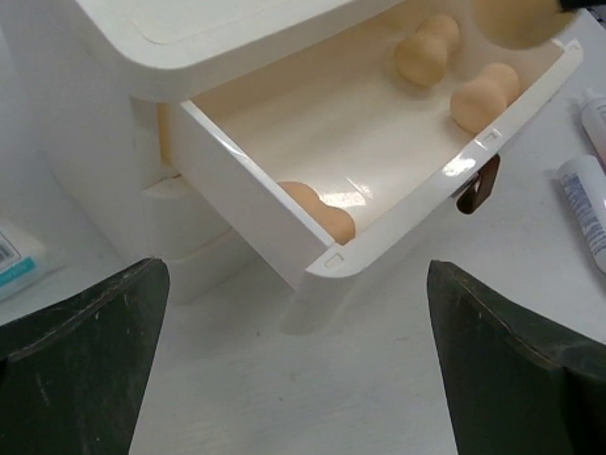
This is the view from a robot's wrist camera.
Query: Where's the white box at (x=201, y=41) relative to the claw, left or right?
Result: Left
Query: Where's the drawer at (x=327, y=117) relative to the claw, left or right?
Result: Right
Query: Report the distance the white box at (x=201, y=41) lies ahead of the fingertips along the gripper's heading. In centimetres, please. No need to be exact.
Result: 13 centimetres
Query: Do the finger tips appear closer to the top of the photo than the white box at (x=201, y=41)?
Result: No
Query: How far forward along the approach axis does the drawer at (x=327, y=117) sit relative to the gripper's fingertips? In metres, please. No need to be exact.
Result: 0.19 metres
